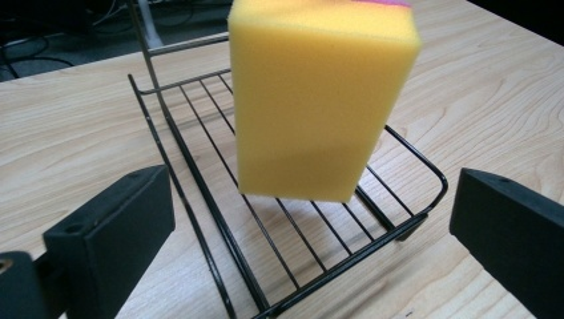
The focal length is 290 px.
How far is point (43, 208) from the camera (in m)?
0.200
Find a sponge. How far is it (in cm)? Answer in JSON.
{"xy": [319, 100], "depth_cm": 11.9}
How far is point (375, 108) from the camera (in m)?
0.120
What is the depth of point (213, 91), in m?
0.292
